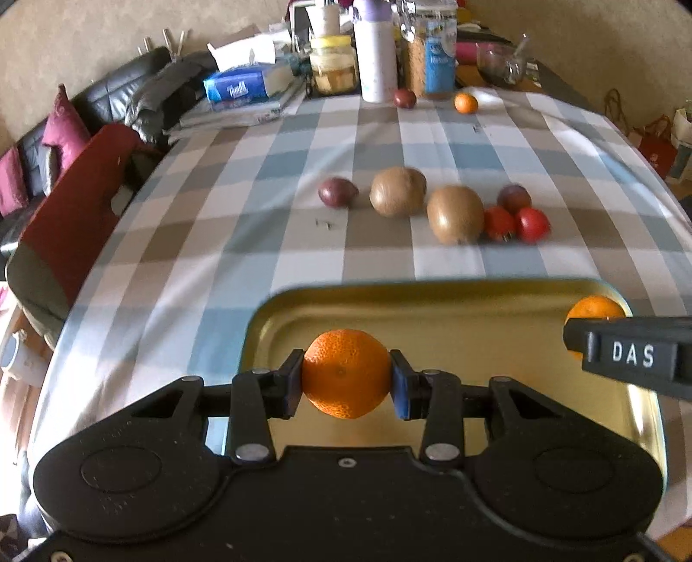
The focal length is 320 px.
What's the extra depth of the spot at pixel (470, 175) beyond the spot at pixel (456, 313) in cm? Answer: The spot at pixel (470, 175) sits 10.7 cm further back.
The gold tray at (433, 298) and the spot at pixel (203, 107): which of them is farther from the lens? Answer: The spot at pixel (203, 107) lies farther out.
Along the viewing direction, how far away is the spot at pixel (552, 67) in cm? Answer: Depth: 116.4 cm.
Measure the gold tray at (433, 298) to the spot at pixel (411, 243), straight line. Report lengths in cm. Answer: roughly 7.4 cm
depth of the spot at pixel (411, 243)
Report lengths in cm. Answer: Its depth is about 29.7 cm.
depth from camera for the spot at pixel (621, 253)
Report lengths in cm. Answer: Roughly 25.8 cm.
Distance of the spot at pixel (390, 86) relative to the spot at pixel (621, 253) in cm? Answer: Somewhere around 43.4 cm.
